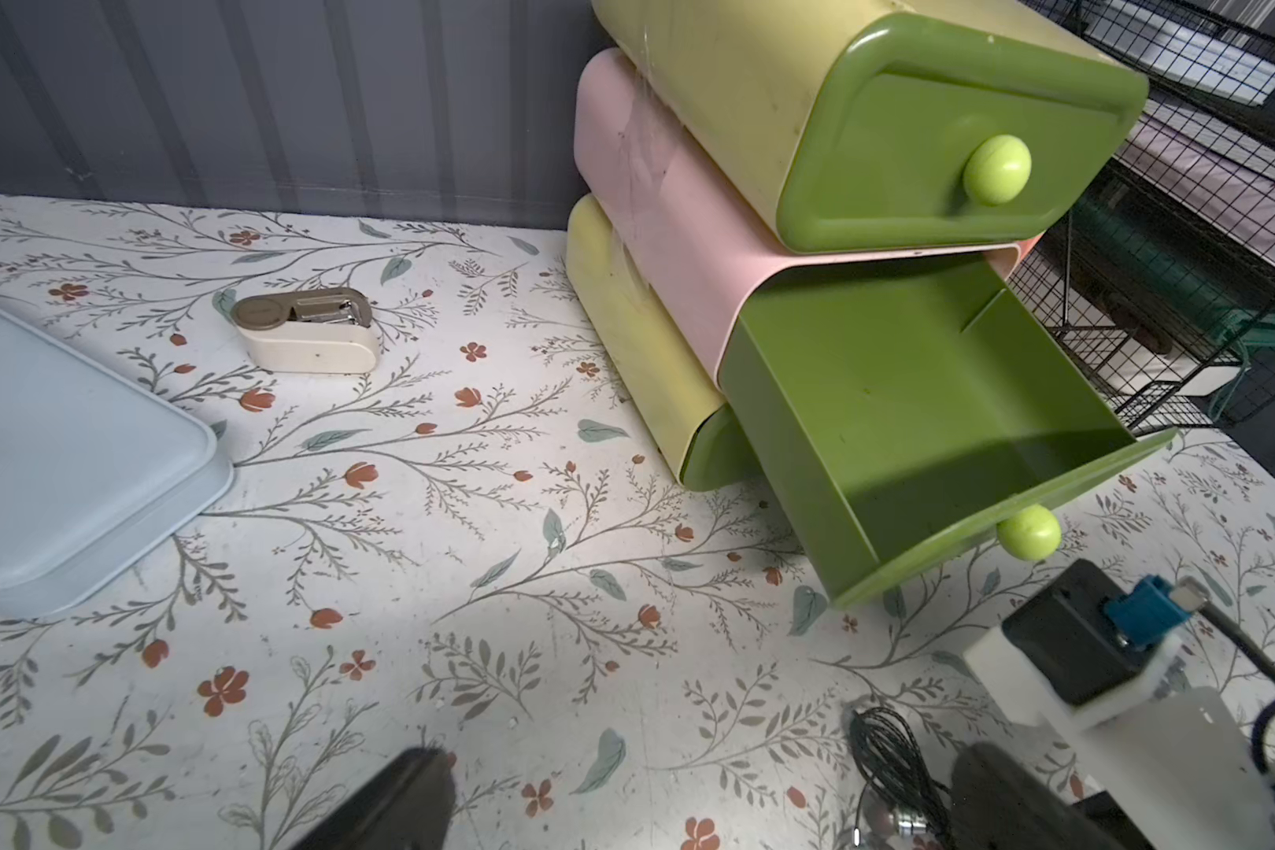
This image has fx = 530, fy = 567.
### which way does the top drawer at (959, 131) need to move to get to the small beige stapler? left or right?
left

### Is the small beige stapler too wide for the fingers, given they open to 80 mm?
no

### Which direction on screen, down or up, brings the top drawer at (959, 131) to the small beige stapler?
down

